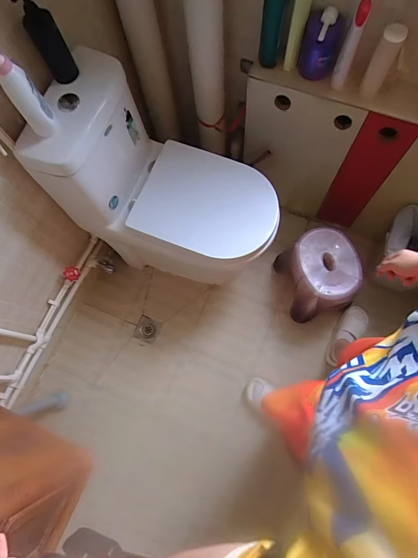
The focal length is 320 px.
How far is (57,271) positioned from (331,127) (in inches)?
40.98

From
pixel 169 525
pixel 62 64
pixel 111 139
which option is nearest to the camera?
pixel 62 64

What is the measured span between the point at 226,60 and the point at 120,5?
0.31 m

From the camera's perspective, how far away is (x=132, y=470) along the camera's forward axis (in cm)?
116.3

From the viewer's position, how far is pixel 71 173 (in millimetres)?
816

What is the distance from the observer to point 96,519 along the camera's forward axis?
41.83 inches

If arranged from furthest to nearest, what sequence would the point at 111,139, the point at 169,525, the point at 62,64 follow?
the point at 169,525
the point at 111,139
the point at 62,64

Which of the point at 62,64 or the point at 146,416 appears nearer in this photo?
the point at 62,64

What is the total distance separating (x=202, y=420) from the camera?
1.24 meters

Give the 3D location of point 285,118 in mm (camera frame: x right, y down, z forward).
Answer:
(246, -505, 1050)

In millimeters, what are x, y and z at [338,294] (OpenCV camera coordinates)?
(446, 56, 1093)

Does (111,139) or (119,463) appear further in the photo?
(119,463)

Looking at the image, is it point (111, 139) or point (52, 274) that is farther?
point (52, 274)

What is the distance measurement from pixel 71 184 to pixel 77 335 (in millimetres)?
712

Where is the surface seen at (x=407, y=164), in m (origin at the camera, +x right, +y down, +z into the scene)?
(0.606, -0.344, 0.992)

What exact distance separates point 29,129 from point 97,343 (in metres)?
0.87

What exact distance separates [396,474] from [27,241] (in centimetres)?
105.3

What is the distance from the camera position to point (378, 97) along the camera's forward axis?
903 mm

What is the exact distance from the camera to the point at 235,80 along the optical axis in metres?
1.07

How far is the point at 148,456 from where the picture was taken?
119.2 cm

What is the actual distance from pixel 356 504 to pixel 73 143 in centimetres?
90.7

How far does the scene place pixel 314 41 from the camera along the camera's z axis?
0.88m

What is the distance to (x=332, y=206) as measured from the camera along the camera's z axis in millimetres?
1250
